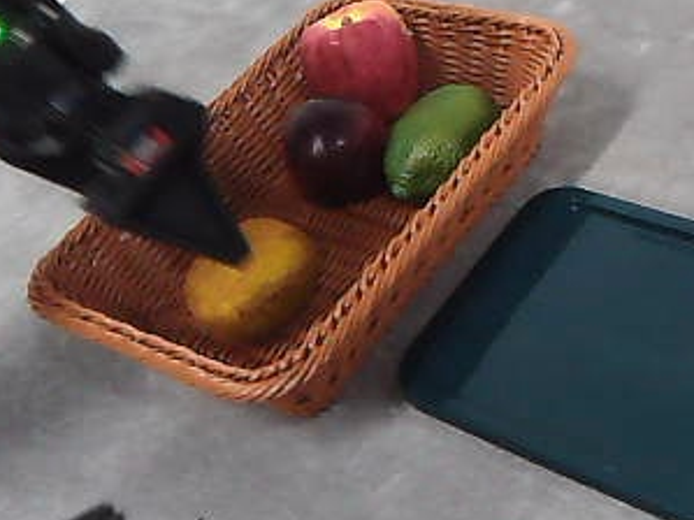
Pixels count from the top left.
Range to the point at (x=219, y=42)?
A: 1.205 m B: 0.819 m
B
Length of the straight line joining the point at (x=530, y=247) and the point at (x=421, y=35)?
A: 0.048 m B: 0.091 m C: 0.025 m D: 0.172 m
D
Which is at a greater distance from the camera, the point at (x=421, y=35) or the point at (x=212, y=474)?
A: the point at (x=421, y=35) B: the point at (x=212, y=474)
A
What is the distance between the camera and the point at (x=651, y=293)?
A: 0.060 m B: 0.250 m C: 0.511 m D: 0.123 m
C
